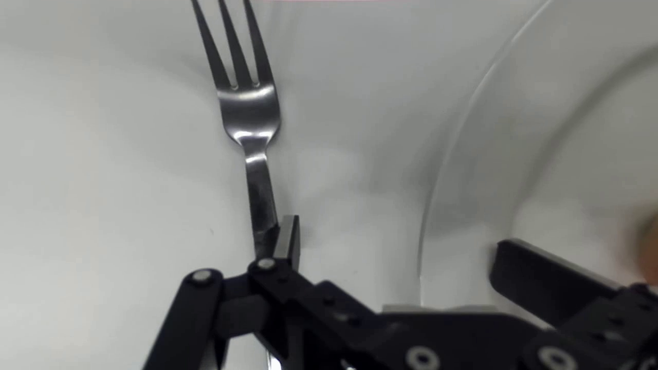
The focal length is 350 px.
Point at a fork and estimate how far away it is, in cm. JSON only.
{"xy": [248, 98], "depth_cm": 14.9}
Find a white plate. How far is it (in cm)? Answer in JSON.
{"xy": [547, 180], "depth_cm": 15.9}
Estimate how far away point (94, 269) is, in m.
0.167
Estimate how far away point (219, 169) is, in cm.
15.7
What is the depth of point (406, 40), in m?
0.147
